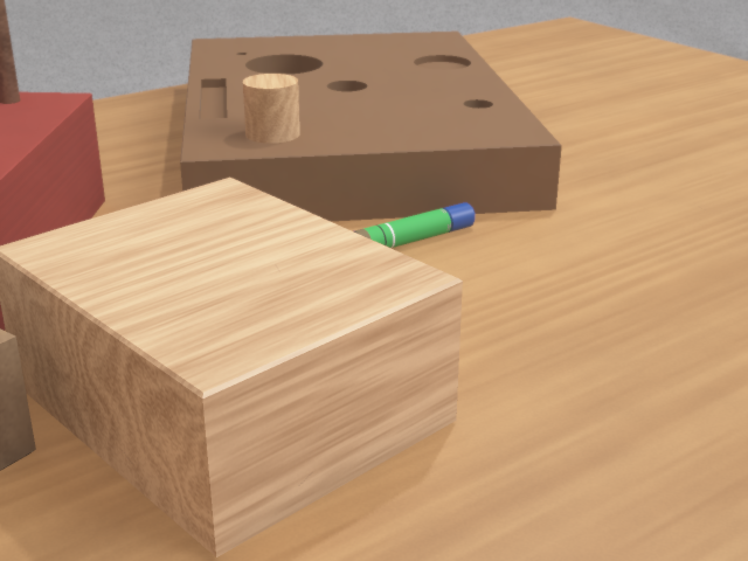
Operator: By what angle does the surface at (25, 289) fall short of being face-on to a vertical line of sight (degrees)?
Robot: About 90°
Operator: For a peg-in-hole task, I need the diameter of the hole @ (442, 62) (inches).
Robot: About 1.1 in
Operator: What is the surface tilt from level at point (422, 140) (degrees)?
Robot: About 0°
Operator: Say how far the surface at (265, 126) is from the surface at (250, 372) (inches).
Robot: About 7.5 in
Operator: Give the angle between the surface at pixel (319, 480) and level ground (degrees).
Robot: About 90°
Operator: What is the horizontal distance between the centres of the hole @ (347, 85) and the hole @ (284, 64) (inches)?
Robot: About 1.9 in
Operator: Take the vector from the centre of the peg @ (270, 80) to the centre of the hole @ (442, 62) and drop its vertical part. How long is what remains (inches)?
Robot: About 5.2 in
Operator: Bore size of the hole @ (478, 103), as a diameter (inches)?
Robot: About 0.5 in
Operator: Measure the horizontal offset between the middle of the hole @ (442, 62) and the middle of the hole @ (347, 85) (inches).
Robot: About 2.4 in
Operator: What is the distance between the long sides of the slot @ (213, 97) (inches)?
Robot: About 0.4 in
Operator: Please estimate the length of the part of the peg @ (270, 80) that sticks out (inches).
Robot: About 0.8 in
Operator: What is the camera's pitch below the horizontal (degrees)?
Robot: About 27°
